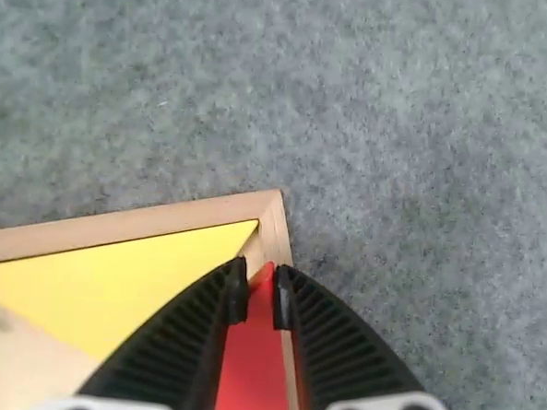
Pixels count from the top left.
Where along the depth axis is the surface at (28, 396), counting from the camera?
Roughly 14.3 cm.
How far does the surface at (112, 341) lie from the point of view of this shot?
That's 14.9 cm.
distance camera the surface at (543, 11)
The surface at (543, 11) sits about 19.2 cm away.
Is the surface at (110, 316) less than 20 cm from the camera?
yes
